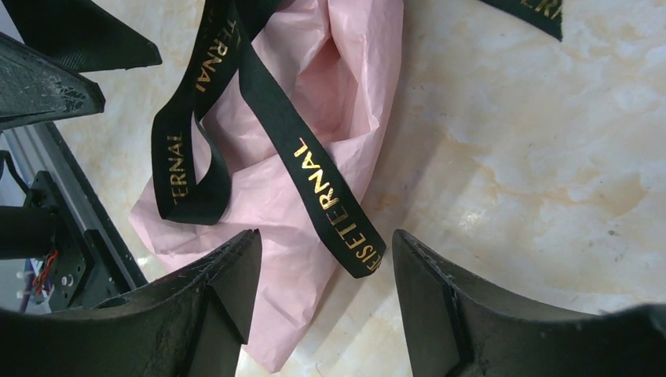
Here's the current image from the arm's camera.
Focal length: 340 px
(1) I need to know which is nearer the camera, the spot at pixel (590, 236) or the spot at pixel (48, 298).
Options: the spot at pixel (48, 298) | the spot at pixel (590, 236)
Solution: the spot at pixel (590, 236)
(2) Check whether the spot at pixel (294, 153) lies at a greater depth than the spot at pixel (52, 165).
Options: No | Yes
Solution: No
(3) At what distance from the camera does the spot at pixel (233, 23) appear?
Options: 18.7 centimeters | 26.8 centimeters
Solution: 18.7 centimeters
(4) If I drew a straight line from the spot at pixel (620, 19) to the spot at pixel (233, 23), how long would it be?
Options: 6.6 centimeters | 19.2 centimeters | 11.3 centimeters
Solution: 19.2 centimeters
(5) Distance from the spot at pixel (48, 298) to the spot at pixel (294, 153)?
Options: 43.9 centimeters | 28.5 centimeters | 18.5 centimeters | 12.0 centimeters
Solution: 43.9 centimeters
